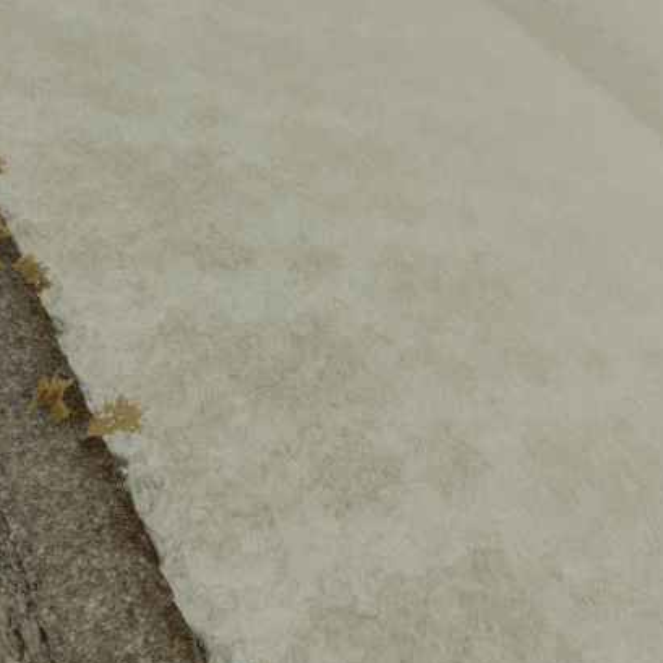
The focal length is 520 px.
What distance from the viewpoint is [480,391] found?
1117 cm

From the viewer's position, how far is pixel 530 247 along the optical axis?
14588mm

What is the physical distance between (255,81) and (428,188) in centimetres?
618

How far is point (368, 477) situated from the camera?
9.42 meters

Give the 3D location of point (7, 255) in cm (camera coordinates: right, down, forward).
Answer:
(-511, -129, 899)

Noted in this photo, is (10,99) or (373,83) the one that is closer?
(10,99)

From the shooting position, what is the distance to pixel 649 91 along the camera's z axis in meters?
24.8

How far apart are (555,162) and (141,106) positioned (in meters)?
14.0

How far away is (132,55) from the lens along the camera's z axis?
14.3m

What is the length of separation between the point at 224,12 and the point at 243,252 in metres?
10.9

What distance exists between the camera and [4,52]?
42.1 ft

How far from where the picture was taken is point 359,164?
47.7ft

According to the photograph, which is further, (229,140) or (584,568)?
(229,140)

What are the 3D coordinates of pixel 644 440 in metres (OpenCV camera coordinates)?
(7.31, 2.52, 11.60)

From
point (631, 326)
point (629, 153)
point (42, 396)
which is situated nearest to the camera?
point (42, 396)

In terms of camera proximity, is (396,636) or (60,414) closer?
(60,414)

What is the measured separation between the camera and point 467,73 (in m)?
20.2

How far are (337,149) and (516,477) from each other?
32.4ft

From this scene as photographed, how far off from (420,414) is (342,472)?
2.06 meters

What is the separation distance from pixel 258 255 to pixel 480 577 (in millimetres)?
7544

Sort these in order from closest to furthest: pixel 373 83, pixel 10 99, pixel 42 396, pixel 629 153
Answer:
pixel 42 396, pixel 10 99, pixel 373 83, pixel 629 153

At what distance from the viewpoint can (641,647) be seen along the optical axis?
29.4 ft

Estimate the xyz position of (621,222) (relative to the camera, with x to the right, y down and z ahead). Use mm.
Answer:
(10302, -3838, 16908)
